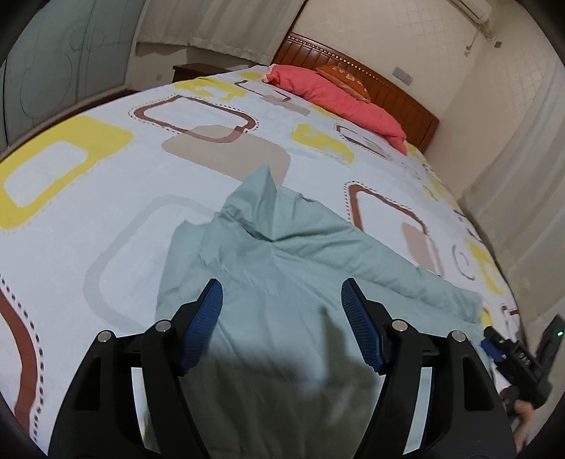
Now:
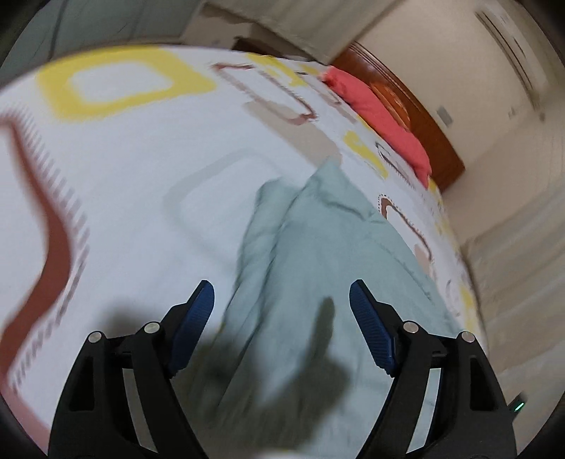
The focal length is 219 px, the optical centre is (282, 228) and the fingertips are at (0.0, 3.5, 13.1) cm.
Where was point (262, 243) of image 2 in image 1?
[173, 301]
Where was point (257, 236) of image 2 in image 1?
[169, 293]
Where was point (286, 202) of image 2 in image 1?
[198, 242]
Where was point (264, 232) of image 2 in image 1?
[176, 286]
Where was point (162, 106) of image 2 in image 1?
[78, 183]
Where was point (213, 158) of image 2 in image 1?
[125, 221]
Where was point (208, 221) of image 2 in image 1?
[124, 291]
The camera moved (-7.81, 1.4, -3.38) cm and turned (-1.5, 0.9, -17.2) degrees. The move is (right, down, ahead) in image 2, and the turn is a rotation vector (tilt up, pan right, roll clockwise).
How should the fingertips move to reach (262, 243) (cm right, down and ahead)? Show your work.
Same point in image 1: (173, 301)
Lens distortion: too large to triangulate
Estimated depth: about 15.6 cm
Right of the camera = (x - centre x) * depth / focal length = (262 - 282) * 15.6 / 219 = -1.4 cm
Down from the camera = (y - centre y) * depth / focal length = (243 - 228) * 15.6 / 219 = 1.1 cm
Offset = (right, down, depth) - fingertips = (-1.4, 1.1, 15.6) - (0.0, 3.5, 13.1) = (-1.4, -2.4, 2.5) cm
Between the fingers? no
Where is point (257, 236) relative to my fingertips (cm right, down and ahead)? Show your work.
Same point in image 1: (169, 293)
Lens distortion: too large to triangulate
Estimated depth: about 15.9 cm
Right of the camera = (x - centre x) * depth / focal length = (257 - 282) * 15.9 / 219 = -1.8 cm
Down from the camera = (y - centre y) * depth / focal length = (236 - 228) * 15.9 / 219 = 0.6 cm
Offset = (right, down, depth) - fingertips = (-1.8, 0.6, 15.9) - (0.0, 3.5, 13.1) = (-1.8, -2.9, 2.8) cm
Between the fingers? no
